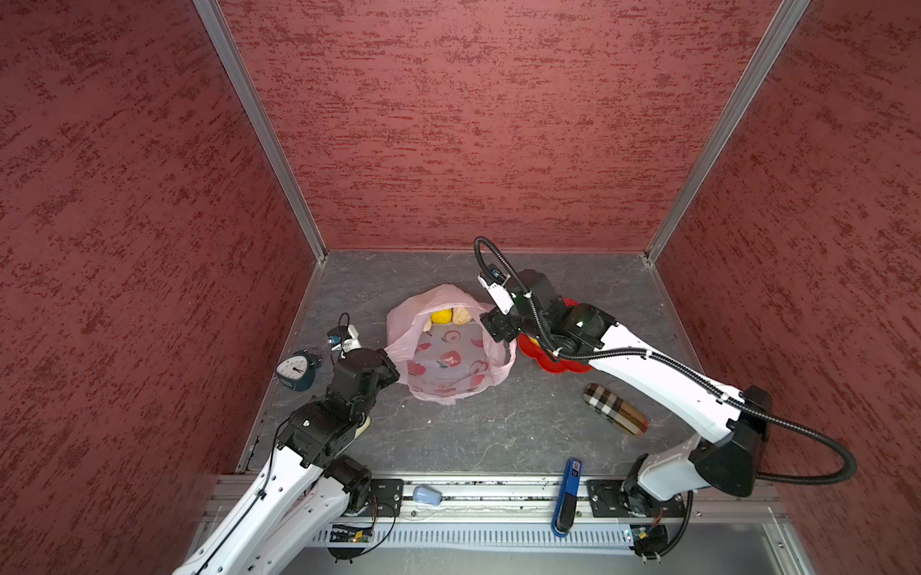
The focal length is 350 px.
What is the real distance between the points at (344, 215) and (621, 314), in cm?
95.0
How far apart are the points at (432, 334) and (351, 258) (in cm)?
44.6
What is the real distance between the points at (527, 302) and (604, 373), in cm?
15.3
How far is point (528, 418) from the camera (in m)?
0.87
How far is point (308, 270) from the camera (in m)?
1.21
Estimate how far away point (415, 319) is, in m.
0.83
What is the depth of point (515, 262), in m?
1.22
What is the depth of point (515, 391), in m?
0.92
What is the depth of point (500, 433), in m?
0.85
